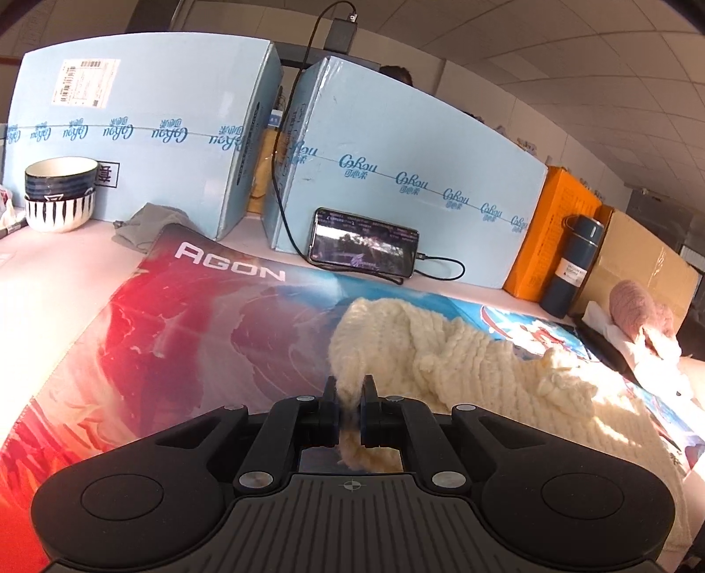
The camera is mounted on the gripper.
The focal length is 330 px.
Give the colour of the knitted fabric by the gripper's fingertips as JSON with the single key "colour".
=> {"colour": "cream"}
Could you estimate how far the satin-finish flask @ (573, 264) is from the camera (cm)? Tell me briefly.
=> 53.9 centimetres or so.
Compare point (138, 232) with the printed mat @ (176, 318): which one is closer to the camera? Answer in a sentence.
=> The printed mat @ (176, 318) is closer.
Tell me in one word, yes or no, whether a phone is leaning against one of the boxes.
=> Yes
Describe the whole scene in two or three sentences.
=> A black two-fingered gripper reaches over a table covered by a colourful printed mat, with a bunched-up knitted fabric item between and beyond its fingertips. Behind it stand large cardboard boxes, with a phone plugged into a cable propped against one of them. Stacked bowls sit on the left, and a dark bottle and some soft items are on the right.
